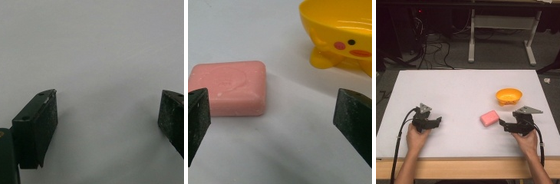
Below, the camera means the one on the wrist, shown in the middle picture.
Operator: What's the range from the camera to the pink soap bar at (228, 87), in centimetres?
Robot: 14.4
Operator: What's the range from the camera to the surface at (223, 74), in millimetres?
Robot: 153
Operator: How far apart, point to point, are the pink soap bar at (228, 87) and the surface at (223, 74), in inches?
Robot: 0.7
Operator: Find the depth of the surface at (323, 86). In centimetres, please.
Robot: 17.9
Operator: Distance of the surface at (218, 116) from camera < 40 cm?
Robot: yes
